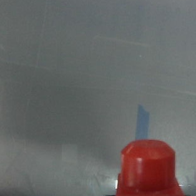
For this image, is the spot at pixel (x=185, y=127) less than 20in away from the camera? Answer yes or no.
yes
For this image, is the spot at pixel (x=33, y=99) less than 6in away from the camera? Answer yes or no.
no
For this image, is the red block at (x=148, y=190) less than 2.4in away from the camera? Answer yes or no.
no
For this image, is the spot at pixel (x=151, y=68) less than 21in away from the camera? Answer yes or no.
yes
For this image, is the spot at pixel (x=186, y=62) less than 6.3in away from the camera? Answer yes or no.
no
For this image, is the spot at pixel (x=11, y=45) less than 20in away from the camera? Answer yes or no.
yes
